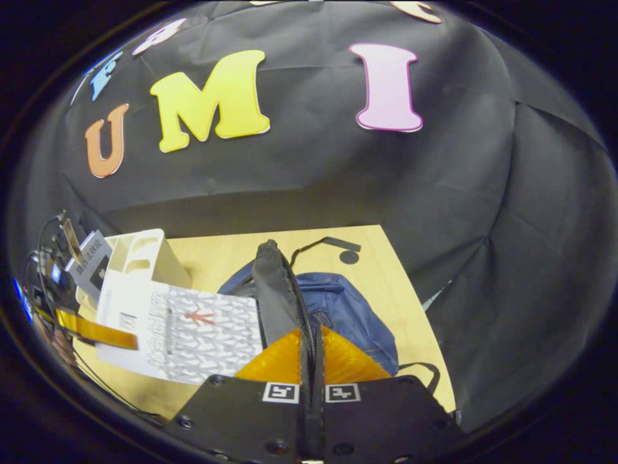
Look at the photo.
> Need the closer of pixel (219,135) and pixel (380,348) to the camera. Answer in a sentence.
Of pixel (380,348) and pixel (219,135), the one nearer the lens is pixel (380,348).
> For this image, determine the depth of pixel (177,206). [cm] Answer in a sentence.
In this image, the depth of pixel (177,206) is roughly 64.6cm.
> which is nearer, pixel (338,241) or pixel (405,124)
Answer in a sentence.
Between pixel (338,241) and pixel (405,124), the one more in the foreground is pixel (405,124).
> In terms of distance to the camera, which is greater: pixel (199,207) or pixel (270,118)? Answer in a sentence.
Of pixel (199,207) and pixel (270,118), the one sitting further away is pixel (199,207).
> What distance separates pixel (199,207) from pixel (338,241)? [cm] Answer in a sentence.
The straight-line distance between pixel (199,207) and pixel (338,241) is 48.5cm.
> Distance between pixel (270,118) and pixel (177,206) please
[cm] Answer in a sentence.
From pixel (270,118) to pixel (177,206) it is 45.8cm.
